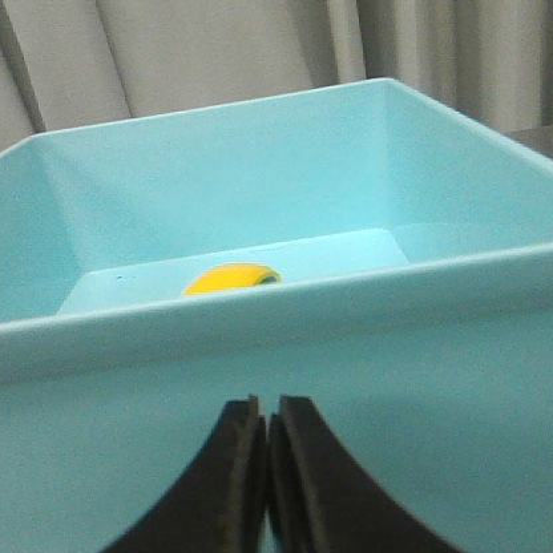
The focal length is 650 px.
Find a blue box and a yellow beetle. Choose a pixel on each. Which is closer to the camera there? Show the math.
Blue box: pixel (399, 400), depth ≈ 15.2 cm
Yellow beetle: pixel (233, 278), depth ≈ 30.5 cm
Comparison: 15.2 < 30.5
Closer: blue box
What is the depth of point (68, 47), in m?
0.595
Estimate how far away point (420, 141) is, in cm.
33.3
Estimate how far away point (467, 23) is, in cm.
65.7
